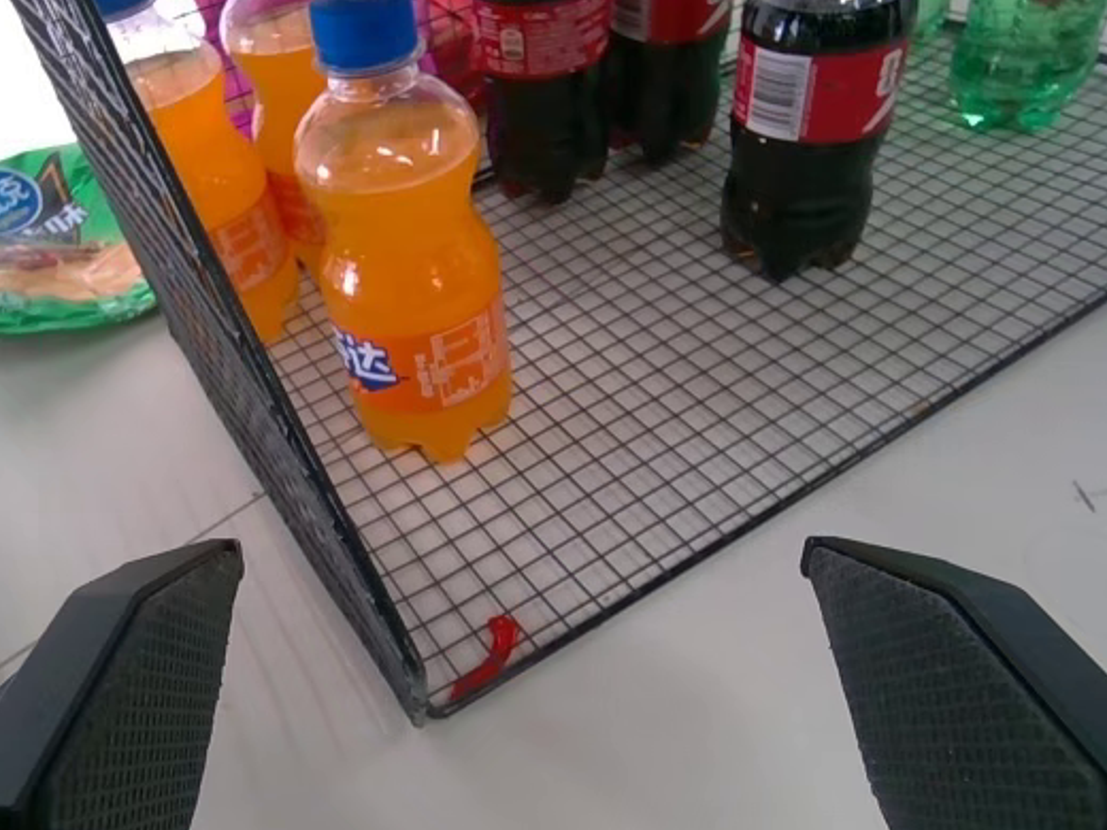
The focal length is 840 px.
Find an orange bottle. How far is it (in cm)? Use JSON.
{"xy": [388, 143], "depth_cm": 23.8}
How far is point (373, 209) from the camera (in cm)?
24.7
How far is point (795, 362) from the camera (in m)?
0.328
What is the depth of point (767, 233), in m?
0.342
